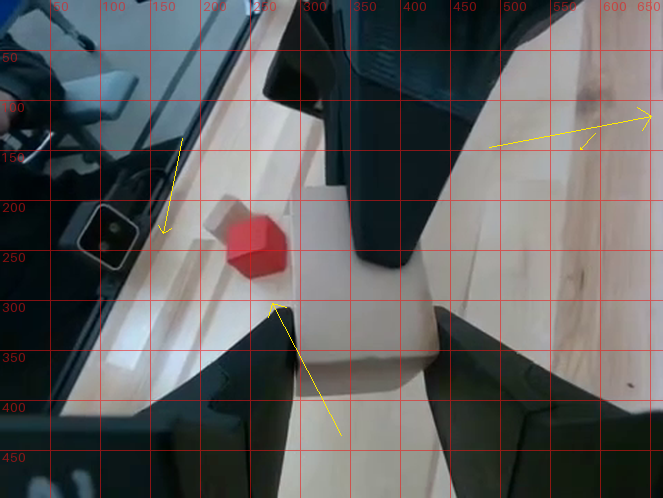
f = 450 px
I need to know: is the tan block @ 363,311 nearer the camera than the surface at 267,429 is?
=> No
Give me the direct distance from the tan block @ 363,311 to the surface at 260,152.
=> Approximately 12in
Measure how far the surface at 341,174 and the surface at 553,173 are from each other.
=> Approximately 8in
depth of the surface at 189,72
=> Approximately 76in
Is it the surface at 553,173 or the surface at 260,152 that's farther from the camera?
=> The surface at 260,152
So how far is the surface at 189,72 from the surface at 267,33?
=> Approximately 64in
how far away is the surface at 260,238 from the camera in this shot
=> Approximately 12in
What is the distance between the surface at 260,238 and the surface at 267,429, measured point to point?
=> Approximately 9in
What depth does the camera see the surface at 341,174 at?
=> Approximately 4in
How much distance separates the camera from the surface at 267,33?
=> Approximately 19in
